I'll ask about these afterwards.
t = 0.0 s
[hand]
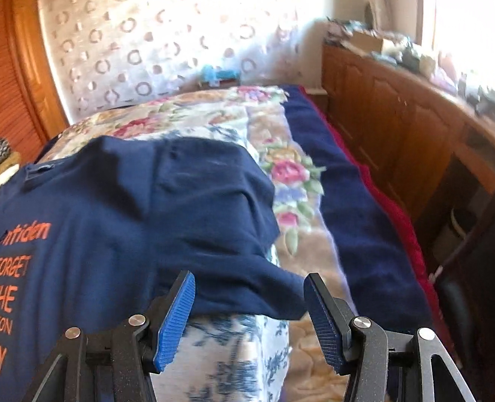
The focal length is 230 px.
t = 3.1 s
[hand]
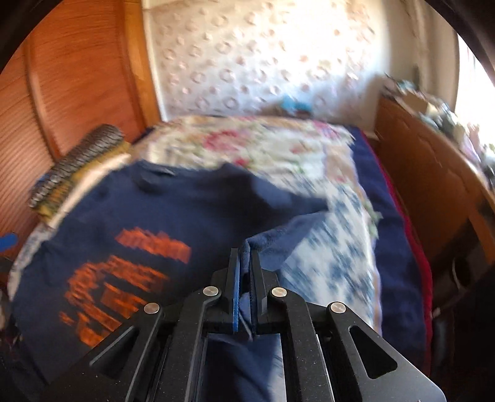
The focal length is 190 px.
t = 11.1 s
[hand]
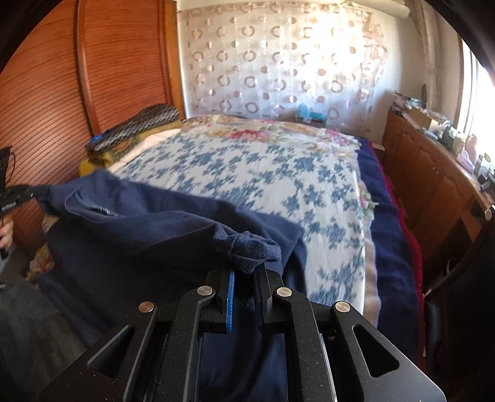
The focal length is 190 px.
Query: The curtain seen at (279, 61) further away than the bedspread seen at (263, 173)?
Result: Yep.
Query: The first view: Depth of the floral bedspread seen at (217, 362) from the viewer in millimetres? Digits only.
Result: 107
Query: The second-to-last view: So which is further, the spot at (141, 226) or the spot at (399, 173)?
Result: spot at (399, 173)
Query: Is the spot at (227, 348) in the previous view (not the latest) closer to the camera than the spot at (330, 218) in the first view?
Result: Yep.
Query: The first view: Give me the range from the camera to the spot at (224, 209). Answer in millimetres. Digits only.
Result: 183
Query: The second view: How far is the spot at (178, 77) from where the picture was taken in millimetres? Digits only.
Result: 1686
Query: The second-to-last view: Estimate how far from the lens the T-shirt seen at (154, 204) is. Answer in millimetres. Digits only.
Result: 274
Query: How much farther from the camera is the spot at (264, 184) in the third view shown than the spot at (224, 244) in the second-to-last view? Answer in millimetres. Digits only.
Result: 122
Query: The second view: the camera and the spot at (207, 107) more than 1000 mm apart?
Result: Yep.
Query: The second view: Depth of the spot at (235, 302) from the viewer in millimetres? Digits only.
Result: 80
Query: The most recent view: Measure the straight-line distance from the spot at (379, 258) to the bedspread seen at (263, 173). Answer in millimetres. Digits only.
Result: 468
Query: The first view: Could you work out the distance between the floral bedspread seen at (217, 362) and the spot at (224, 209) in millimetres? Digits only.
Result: 113
